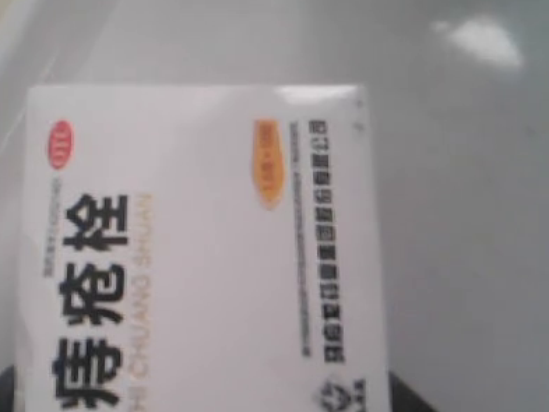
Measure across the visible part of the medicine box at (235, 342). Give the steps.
True size: about 5.3 cm
Endpoints: (16, 342), (386, 342)
Size in the image = 386 - 16 = 370 px
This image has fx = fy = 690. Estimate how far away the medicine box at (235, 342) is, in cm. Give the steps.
Depth = focal length * true size / size in the image = 690 * 5.3 / 370 = 9.9 cm
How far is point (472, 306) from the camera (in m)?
0.14
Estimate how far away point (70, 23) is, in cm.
16.4
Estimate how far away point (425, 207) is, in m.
0.14
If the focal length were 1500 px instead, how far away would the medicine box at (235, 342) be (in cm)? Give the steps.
Depth = focal length * true size / size in the image = 1500 * 5.3 / 370 = 21.5 cm
